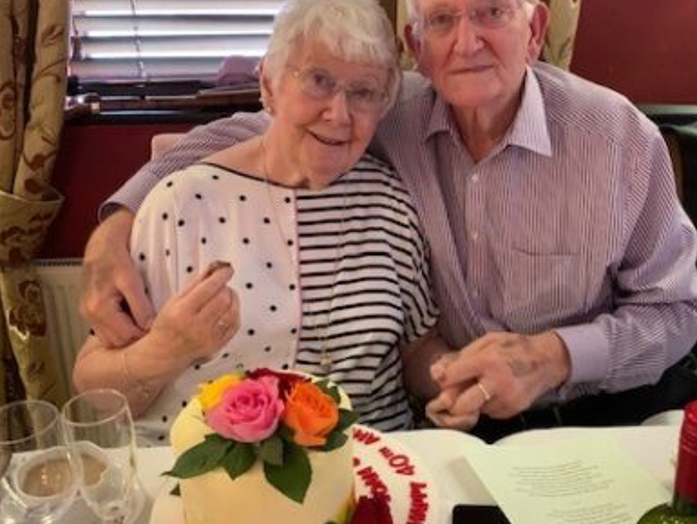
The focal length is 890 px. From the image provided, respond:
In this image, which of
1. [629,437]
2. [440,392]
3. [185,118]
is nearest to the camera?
[629,437]

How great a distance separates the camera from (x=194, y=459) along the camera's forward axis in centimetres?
91

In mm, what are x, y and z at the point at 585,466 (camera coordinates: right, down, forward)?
(297, 256, 1106)

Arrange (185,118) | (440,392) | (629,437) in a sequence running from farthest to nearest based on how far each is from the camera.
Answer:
(185,118)
(440,392)
(629,437)

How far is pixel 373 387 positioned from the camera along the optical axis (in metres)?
1.54

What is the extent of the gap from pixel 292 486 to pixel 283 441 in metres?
0.05

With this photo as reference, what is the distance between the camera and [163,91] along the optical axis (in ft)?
7.25

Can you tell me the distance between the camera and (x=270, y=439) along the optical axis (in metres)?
0.90

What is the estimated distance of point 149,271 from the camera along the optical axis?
1.53m

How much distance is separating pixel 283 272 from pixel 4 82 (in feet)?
2.67

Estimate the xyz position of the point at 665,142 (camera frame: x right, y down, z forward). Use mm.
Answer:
(606, -229, 1677)

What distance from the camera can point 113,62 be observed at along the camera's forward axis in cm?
221

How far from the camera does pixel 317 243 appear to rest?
5.03ft

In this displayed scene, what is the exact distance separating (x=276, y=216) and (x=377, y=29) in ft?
1.17

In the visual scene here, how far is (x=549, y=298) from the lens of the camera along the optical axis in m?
1.58

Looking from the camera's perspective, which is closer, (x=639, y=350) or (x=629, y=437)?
(x=629, y=437)

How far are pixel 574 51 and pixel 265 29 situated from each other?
762 millimetres

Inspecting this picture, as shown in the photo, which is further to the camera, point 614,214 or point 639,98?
point 639,98

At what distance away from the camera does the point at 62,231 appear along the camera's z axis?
85.1 inches

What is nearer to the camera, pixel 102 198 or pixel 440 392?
pixel 440 392

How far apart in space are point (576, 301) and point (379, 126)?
48 cm

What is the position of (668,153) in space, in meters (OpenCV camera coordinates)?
(0.60, -0.20, 1.63)

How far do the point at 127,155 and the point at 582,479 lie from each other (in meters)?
1.41
